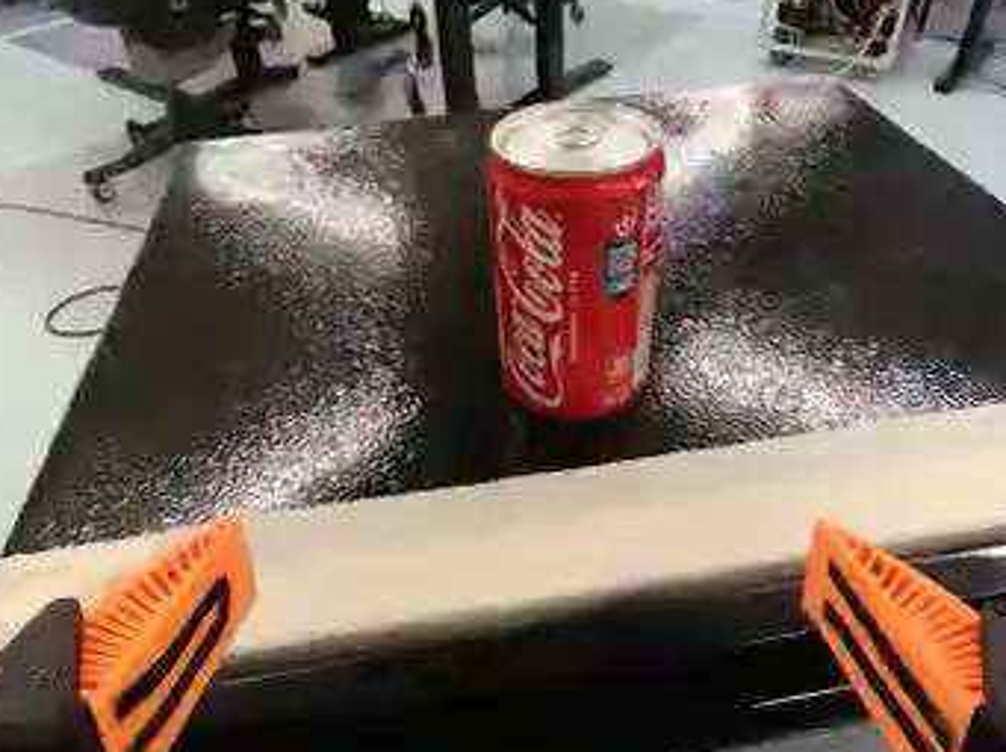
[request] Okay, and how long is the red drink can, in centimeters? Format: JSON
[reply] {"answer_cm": 11.3}
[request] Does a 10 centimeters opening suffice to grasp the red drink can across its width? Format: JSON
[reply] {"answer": true}
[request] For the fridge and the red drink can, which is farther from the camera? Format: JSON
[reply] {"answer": "fridge"}
